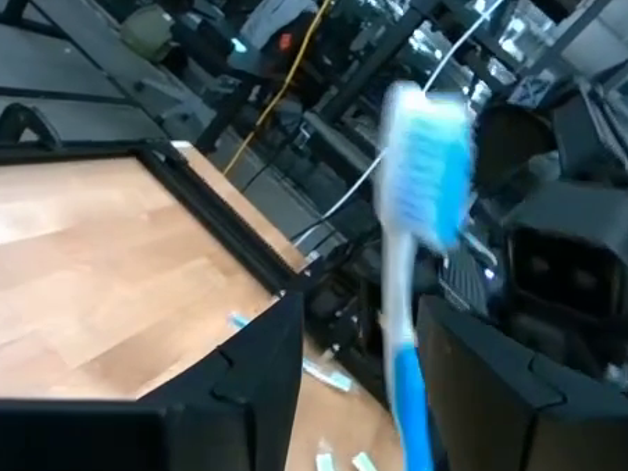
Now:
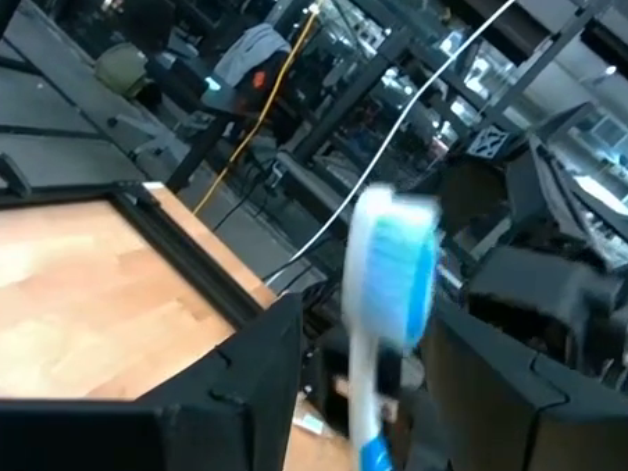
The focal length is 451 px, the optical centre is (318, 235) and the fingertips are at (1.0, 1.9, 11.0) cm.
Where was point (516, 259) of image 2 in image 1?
[565, 189]
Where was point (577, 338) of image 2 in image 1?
[627, 270]
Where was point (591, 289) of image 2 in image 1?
out of view
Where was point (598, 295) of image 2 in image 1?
out of view
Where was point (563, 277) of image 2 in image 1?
[615, 205]
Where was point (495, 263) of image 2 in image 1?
[542, 196]
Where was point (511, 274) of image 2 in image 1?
[560, 206]
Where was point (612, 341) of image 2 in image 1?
out of view
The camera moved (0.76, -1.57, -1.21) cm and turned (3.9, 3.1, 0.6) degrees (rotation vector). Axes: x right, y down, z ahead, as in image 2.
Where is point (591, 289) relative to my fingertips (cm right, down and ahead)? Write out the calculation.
Match in image 1: out of view, so can't triangulate
Depth ≈ 17.5 cm
Right of the camera = (x - centre x) * depth / focal length = (591 - 318) * 17.5 / 451 = 10.6 cm
Down from the camera = (y - centre y) * depth / focal length = (289 - 235) * 17.5 / 451 = 2.1 cm
From the fingertips = (right, down, depth) - fingertips = (10.6, 2.1, 17.5) - (1.0, 1.9, 11.0) = (9.6, 0.2, 6.5) cm
Between the fingers? no
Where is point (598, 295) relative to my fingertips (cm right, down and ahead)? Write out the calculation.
Match in image 1: out of view, so can't triangulate
Depth ≈ 17.4 cm
Right of the camera = (x - centre x) * depth / focal length = (598 - 318) * 17.4 / 451 = 10.8 cm
Down from the camera = (y - centre y) * depth / focal length = (295 - 235) * 17.4 / 451 = 2.3 cm
From the fingertips = (right, down, depth) - fingertips = (10.8, 2.3, 17.4) - (1.0, 1.9, 11.0) = (9.8, 0.4, 6.4) cm
Between the fingers? no
